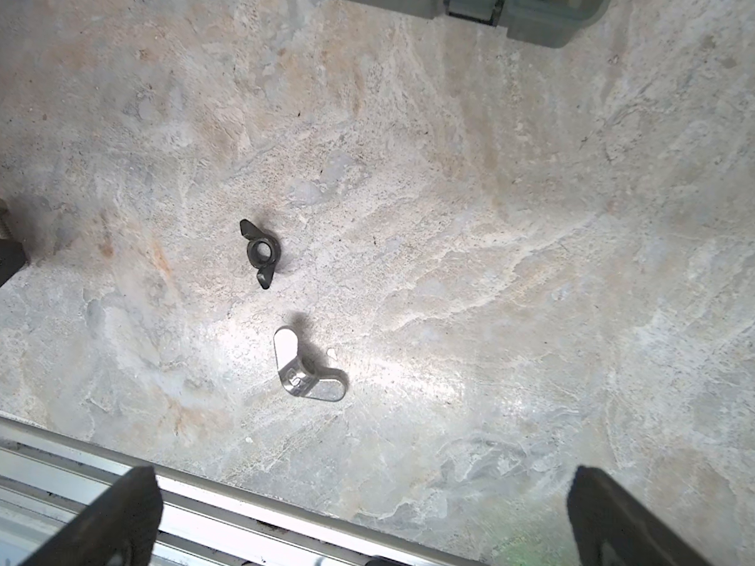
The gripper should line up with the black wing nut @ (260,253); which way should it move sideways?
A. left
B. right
A. left
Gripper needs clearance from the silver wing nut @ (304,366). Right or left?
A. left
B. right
B. right
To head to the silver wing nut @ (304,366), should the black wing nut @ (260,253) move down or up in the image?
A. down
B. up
A. down
